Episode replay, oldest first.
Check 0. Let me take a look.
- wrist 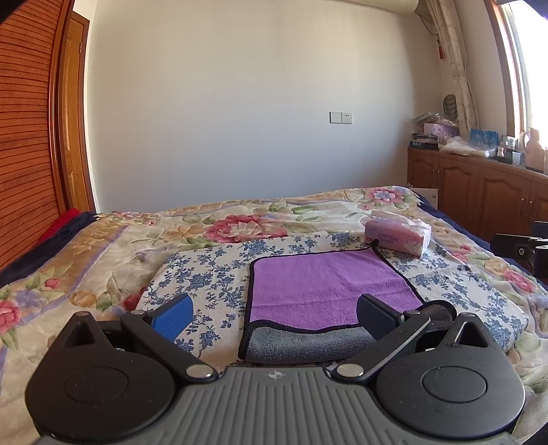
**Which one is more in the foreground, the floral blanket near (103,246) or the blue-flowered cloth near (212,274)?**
The blue-flowered cloth

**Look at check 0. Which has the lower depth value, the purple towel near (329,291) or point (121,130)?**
The purple towel near (329,291)

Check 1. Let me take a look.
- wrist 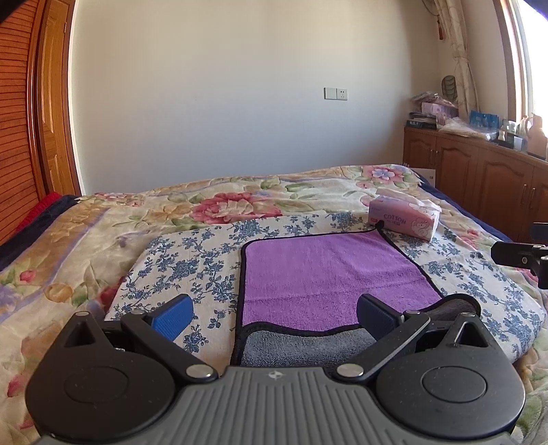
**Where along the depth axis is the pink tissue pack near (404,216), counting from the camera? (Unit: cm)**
About 48.2 centimeters

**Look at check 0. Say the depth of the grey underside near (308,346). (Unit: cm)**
About 27.7 centimeters

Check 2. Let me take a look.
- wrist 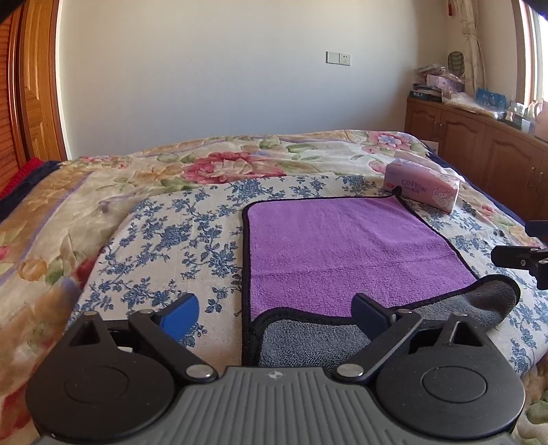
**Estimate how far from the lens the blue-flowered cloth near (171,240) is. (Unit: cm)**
About 33.0 centimeters

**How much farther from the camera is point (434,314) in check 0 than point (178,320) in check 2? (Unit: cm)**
17.1 centimeters

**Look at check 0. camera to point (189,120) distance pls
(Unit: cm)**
About 153.5 centimeters

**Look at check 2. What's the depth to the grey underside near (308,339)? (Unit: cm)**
About 17.3 centimeters

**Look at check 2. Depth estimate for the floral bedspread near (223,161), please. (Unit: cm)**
About 68.4 centimeters

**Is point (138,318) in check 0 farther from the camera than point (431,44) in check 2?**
No

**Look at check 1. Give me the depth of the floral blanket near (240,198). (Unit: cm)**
About 79.4 centimeters

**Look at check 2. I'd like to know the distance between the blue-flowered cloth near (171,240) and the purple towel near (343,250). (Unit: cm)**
About 22.6 centimeters

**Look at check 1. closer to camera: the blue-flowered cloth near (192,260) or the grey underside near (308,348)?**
The grey underside

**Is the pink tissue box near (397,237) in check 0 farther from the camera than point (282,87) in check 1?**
No

